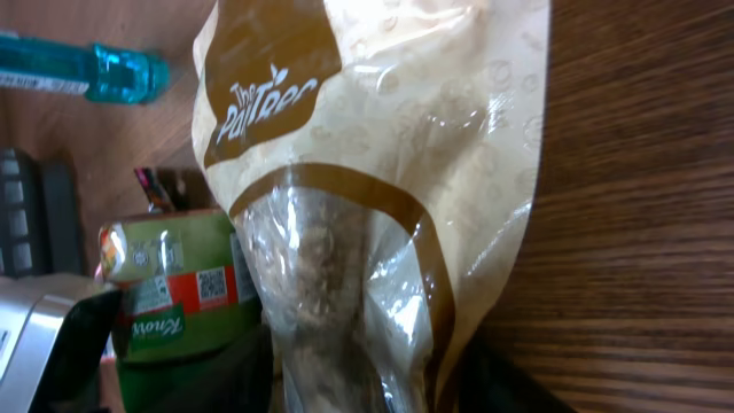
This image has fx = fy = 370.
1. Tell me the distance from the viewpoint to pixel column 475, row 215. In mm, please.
90 mm.
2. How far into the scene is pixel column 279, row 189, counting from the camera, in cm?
9.6 cm.
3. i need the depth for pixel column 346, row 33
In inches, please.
3.9 in.
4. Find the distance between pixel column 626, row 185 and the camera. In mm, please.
92 mm.
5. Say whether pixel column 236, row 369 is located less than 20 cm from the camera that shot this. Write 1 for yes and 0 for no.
1
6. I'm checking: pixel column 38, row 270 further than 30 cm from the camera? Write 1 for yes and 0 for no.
1
